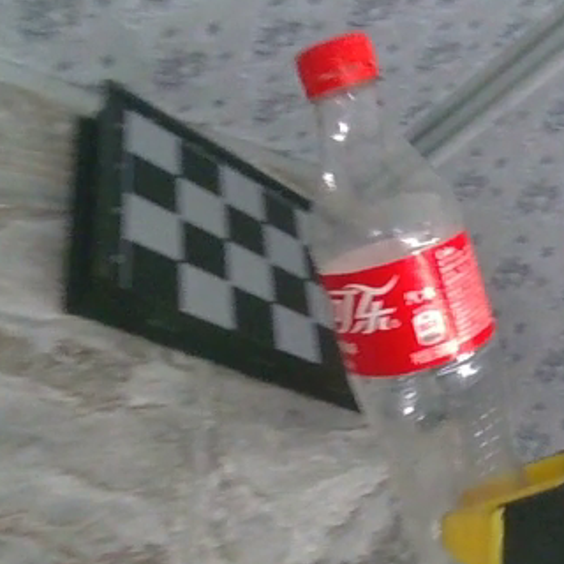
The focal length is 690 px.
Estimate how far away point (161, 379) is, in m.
0.451
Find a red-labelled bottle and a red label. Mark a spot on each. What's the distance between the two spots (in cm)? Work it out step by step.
Red-labelled bottle: pixel (390, 242), depth ≈ 26.6 cm
Red label: pixel (415, 312), depth ≈ 27.1 cm
Offset in the image plane ≈ 2.8 cm
Depth offset = 27.1 - 26.6 = 0.5 cm
Total distance = sqrt(offset in the image plane^2 + depth offset^2) = sqrt(2.8^2 + 0.5^2) = 2.8 cm
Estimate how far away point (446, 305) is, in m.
0.273
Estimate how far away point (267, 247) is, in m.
0.534
